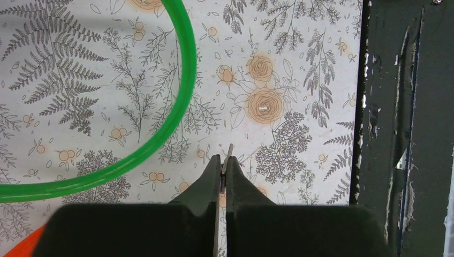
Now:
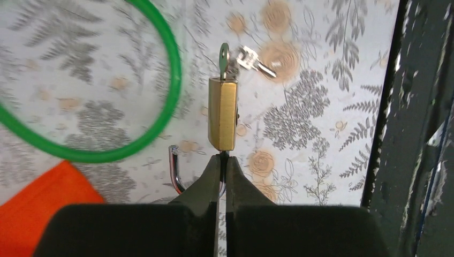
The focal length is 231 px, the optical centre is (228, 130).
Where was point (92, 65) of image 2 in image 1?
[91, 117]
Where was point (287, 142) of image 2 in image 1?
[277, 176]
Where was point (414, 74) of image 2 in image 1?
[378, 110]
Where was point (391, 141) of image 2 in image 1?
[366, 168]
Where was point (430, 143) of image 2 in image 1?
[398, 167]
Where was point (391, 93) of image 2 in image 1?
[361, 127]
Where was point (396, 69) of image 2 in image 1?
[364, 107]
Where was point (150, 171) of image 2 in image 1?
hidden
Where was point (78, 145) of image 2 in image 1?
[78, 195]
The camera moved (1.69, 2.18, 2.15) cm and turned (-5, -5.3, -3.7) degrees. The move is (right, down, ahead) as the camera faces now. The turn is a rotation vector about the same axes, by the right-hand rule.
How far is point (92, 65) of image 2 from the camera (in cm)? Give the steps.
Same point in image 1: (91, 117)
Lens distortion: small
With the camera's turn undone = (91, 117) rotated by (5, 5.3, 3.7) degrees = (119, 90)
Disparity in x = 119 − 92 = 27 px
Pixels from centre = 119 − 228 = -109 px
Depth = (focal length × move right − pixels from centre × move ahead) / disparity = (231 × 1.69 − (-109) × 2.15) / 27 = (390.39 − (-234.35)) / 27 = 624.74 / 27 = 23.1 cm
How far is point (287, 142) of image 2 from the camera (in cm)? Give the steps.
Same point in image 1: (277, 176)
Lens distortion: small
With the camera's turn undone = (277, 176) rotated by (5, 5.3, 3.7) degrees = (296, 160)
Disparity in y = 160 − 142 = 18 px
Pixels from centre = 160 − 130 = 30 px
Depth = (focal length × move down − pixels from centre × move ahead) / disparity = (231 × 2.18 − 30 × 2.15) / 18 = (503.58 − 64.5) / 18 = 439.08 / 18 = 24.4 cm
